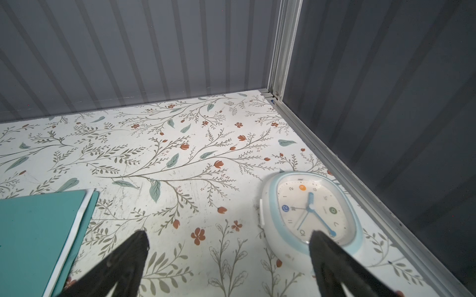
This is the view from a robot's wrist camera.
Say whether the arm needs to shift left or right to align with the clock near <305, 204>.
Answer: I'm going with right.
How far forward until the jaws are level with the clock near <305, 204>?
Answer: That'd be 7.6 centimetres.
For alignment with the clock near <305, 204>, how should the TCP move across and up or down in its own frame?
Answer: It's 8.6 centimetres right and 5.2 centimetres down in the gripper's frame.
